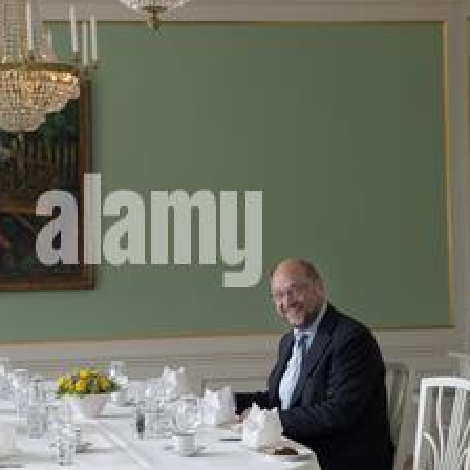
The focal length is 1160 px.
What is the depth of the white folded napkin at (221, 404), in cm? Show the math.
Edges: (219, 388), (219, 426)
Real size ≈ 14.9 cm
Size in the image = 426 - 388 = 38 px
Depth = focal length * real size / size in the image = 1160 * 14.9 / 38 = 454.8 cm
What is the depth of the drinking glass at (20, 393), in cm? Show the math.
Edges: (20, 368), (20, 418)
Real size ≈ 22.2 cm
Size in the image = 418 - 368 = 50 px
Depth = focal length * real size / size in the image = 1160 * 22.2 / 50 = 515.0 cm
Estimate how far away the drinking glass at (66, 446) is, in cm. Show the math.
Edges: (66, 423), (65, 465)
Real size ≈ 13.8 cm
Size in the image = sqrt((66 - 65)^2 + (465 - 423)^2) = 42 px
Depth = focal length * real size / size in the image = 1160 * 13.8 / 42 = 381.1 cm
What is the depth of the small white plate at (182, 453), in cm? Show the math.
Edges: (164, 450), (204, 450)
Real size ≈ 13.7 cm
Size in the image = 204 - 164 = 40 px
Depth = focal length * real size / size in the image = 1160 * 13.7 / 40 = 397.3 cm
